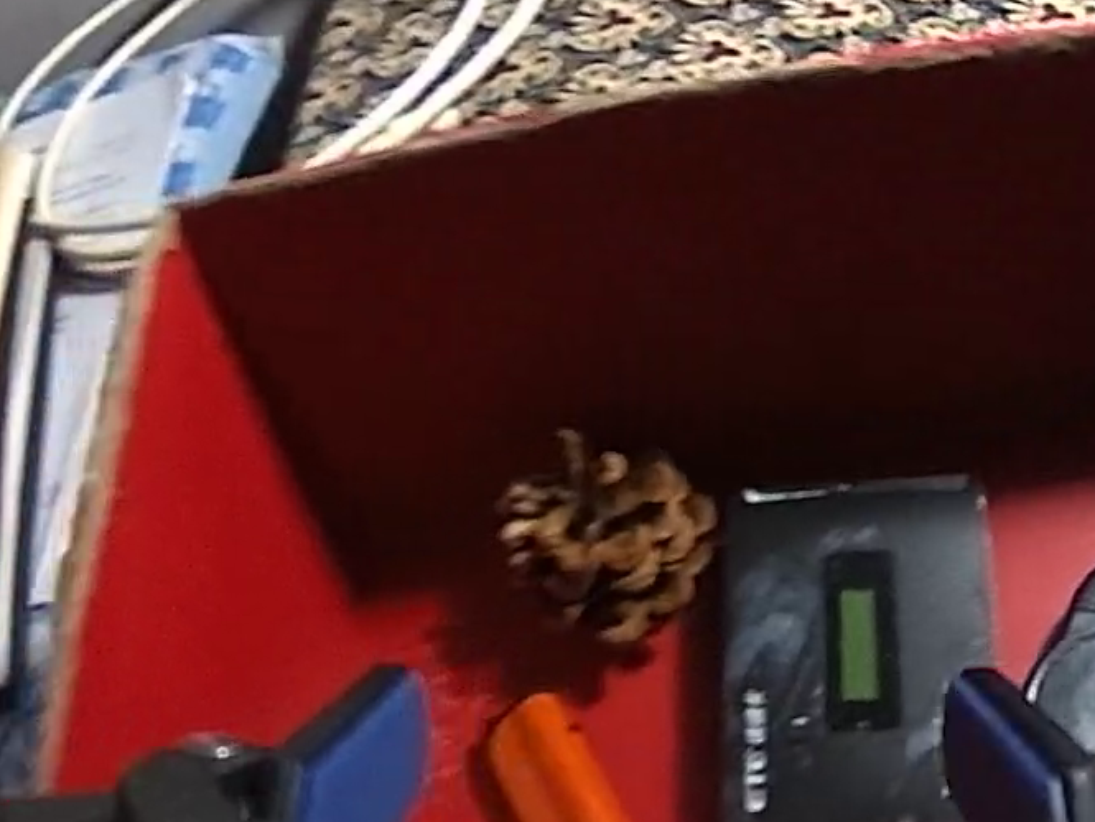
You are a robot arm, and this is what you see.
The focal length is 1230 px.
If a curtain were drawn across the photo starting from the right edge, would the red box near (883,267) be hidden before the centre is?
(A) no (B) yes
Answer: (B) yes
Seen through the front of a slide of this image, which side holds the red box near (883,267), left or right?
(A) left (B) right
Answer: (B) right
